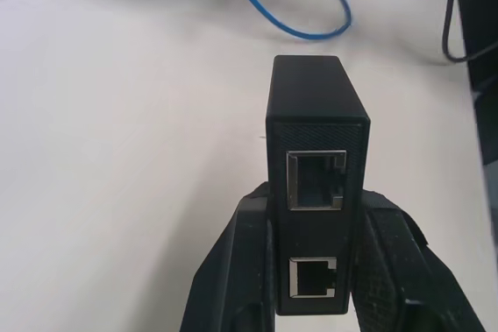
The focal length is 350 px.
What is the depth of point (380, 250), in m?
0.066
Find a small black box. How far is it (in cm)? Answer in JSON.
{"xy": [316, 175], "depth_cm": 7.1}
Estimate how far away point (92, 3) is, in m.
0.275
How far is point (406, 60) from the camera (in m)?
0.353
